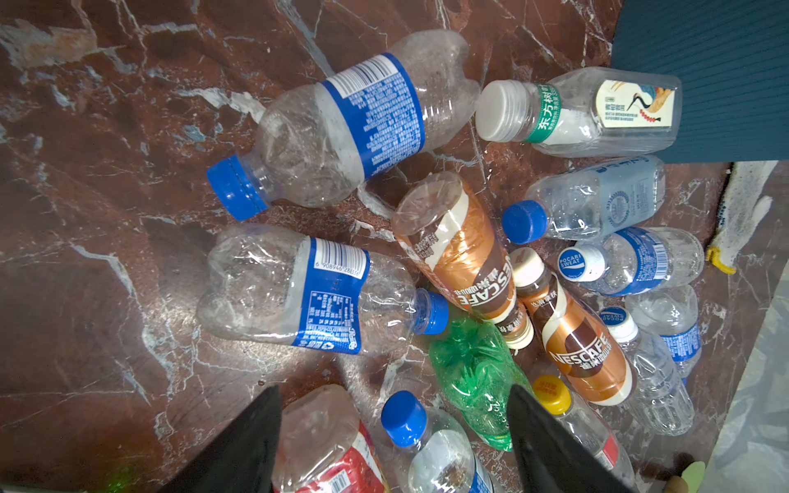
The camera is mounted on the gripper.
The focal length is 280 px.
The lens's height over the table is 0.200 meters.
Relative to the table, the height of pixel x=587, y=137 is 0.052 meters.
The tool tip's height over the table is 0.121 meters.
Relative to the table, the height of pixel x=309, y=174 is 0.050 meters.
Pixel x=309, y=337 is 0.052 meters above the table.
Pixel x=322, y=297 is 0.047 meters above the table.
